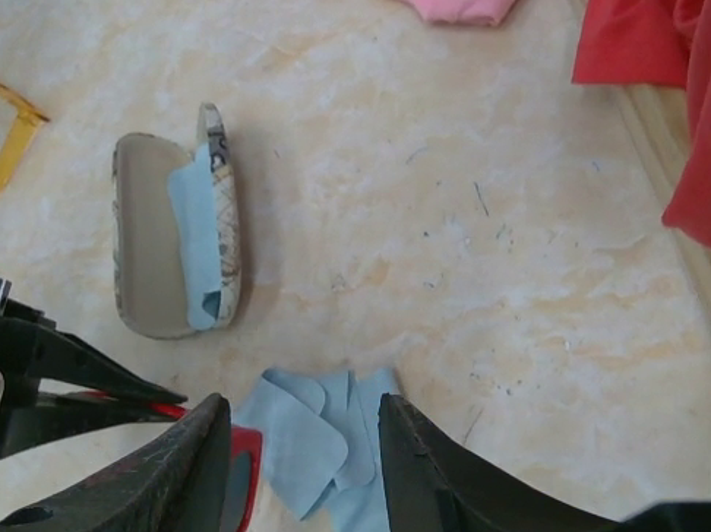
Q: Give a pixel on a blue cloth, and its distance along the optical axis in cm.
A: (337, 453), 31.7 centimetres
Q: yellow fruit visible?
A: nope
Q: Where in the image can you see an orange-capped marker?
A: no orange-capped marker in this image
